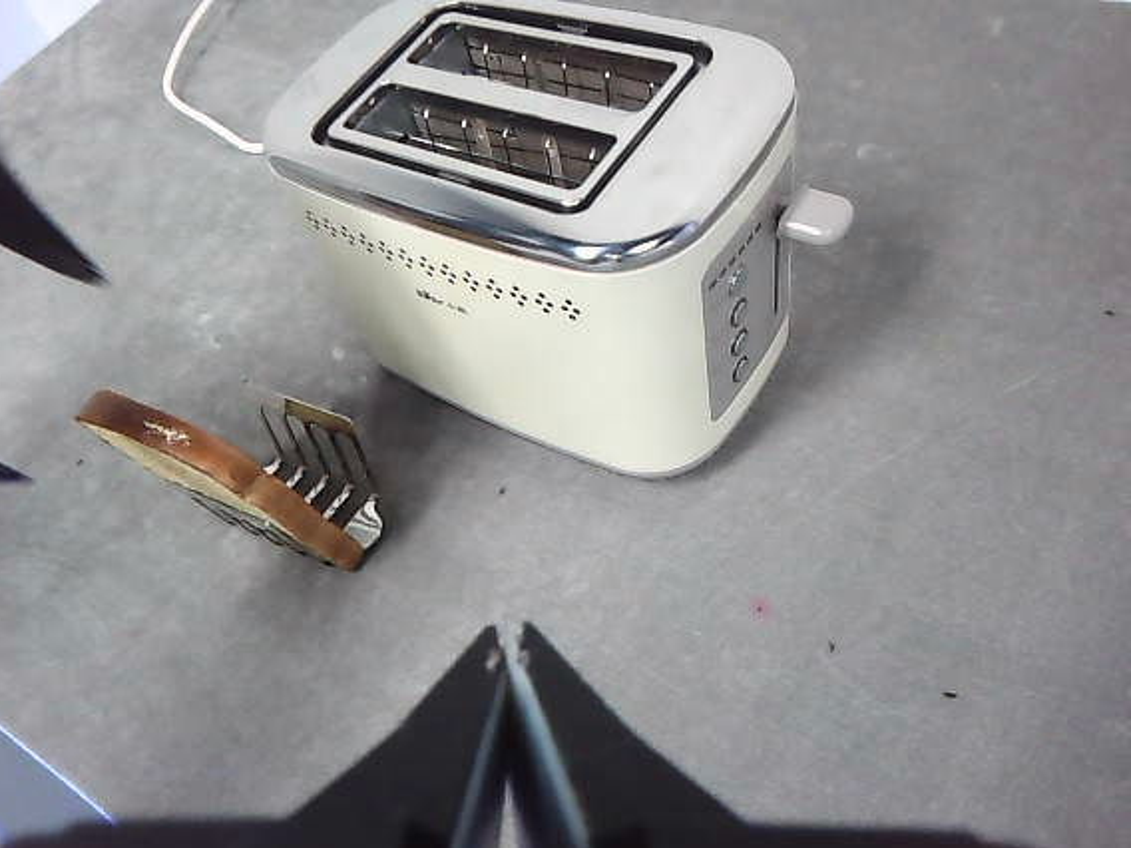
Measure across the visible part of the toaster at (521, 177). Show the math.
Actual size ≈ 28.1 cm
Edge pixels: (310, 65), (788, 319)
Size in the image = √((788 - 310)² + (319 - 65)²) = 541 px
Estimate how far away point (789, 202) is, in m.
0.411
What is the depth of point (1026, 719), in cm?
39.7
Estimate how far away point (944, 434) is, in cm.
48.0
